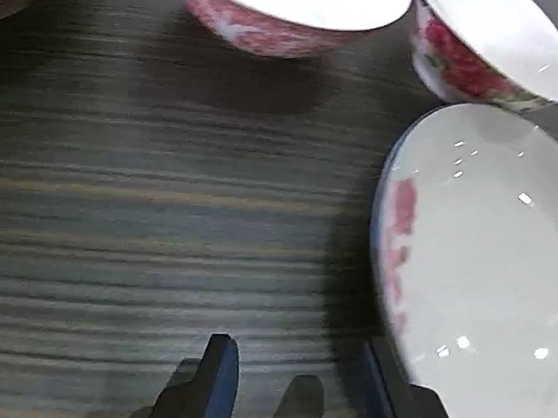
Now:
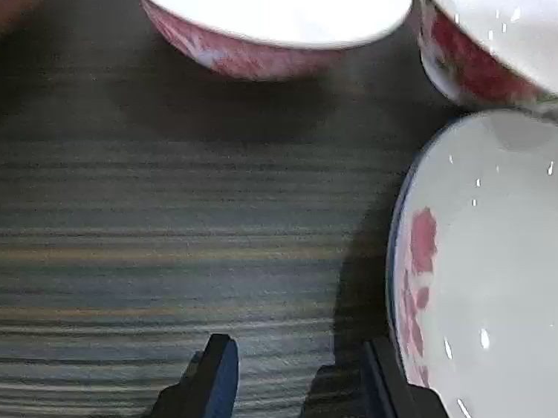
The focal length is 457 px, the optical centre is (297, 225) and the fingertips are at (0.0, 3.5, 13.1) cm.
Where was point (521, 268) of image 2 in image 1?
[492, 246]
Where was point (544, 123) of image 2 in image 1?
[520, 120]
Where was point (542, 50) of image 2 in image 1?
[523, 56]
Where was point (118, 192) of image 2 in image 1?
[138, 141]
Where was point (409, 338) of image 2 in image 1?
[392, 306]
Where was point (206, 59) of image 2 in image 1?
[229, 34]
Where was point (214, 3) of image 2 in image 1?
out of view
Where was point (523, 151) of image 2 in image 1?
[499, 143]
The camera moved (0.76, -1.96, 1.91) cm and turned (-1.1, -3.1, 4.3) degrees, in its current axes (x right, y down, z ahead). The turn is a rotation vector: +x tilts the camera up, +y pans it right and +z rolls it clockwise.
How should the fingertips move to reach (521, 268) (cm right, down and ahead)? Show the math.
Match in image 1: (492, 246)
Lens distortion: too large to triangulate
Estimated depth ≈ 16.8 cm
Right of the camera ≈ 9.0 cm
Down from the camera ≈ 1.7 cm
From the fingertips = (right, down, depth) - fingertips = (9.0, 1.7, 16.8) - (0.0, 3.5, 13.1) = (9.0, -1.8, 3.7) cm
Would closing now pinch that exact spot? no
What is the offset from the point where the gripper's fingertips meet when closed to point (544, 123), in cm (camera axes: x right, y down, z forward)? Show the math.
Match in image 1: (520, 120)
Lens distortion: too large to triangulate
Estimated depth ≈ 17.3 cm
Right of the camera ≈ 10.7 cm
Down from the camera ≈ -4.4 cm
From the fingertips = (right, down, depth) - fingertips = (10.7, -4.4, 17.3) - (0.0, 3.5, 13.1) = (10.7, -7.9, 4.2) cm
Would closing now pinch that exact spot? no
